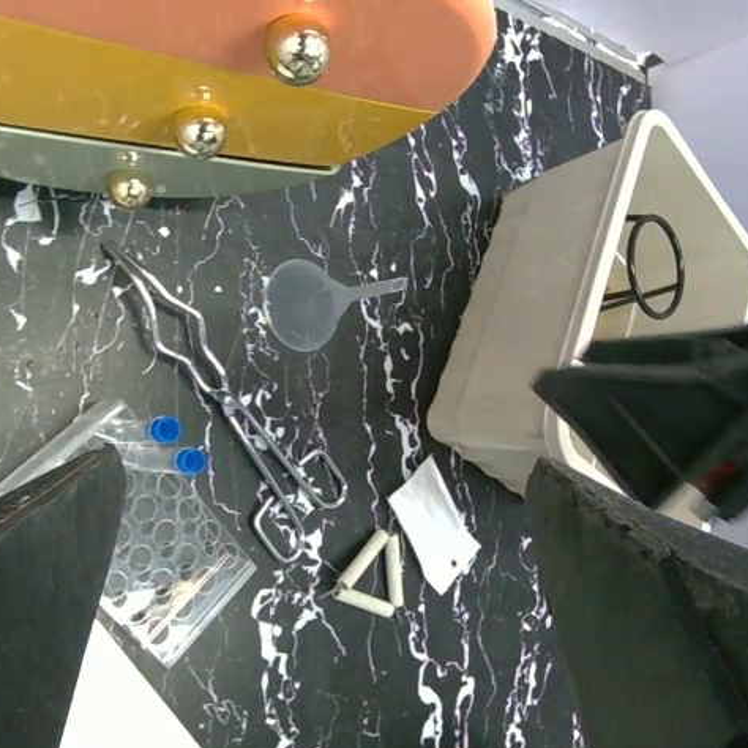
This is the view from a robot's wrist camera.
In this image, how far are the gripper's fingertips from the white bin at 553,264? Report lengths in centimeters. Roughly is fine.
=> 40 centimeters, roughly.
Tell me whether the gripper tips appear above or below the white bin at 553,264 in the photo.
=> In the photo, the gripper tips are below the white bin at 553,264.
